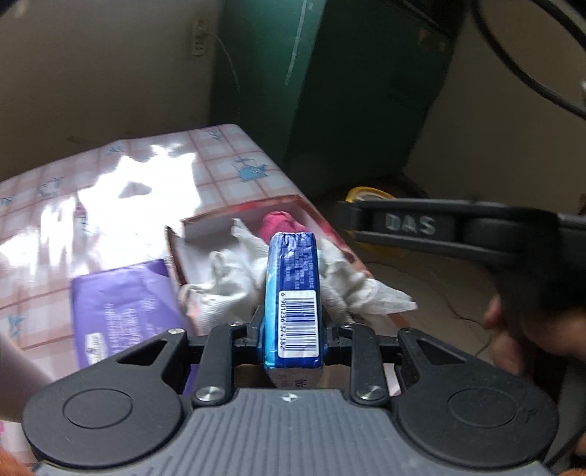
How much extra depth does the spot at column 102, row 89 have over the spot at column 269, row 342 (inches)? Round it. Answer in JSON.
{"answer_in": 24}
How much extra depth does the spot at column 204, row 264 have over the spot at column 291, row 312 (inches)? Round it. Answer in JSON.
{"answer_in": 8}
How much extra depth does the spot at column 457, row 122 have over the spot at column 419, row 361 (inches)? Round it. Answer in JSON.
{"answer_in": 36}
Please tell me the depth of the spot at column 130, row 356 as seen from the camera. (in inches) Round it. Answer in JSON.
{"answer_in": 3}
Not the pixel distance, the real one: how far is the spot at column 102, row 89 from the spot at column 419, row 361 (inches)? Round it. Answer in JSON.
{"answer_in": 47}
